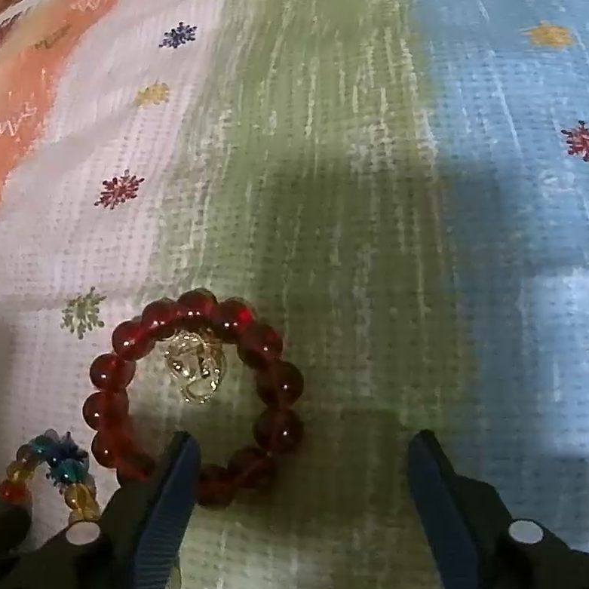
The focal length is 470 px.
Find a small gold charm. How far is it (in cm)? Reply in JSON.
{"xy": [195, 362], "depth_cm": 14.3}
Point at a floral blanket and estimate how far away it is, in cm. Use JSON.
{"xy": [547, 140], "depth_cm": 13.7}
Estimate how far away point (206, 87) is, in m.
0.19
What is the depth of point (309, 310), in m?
0.14
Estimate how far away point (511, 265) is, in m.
0.13
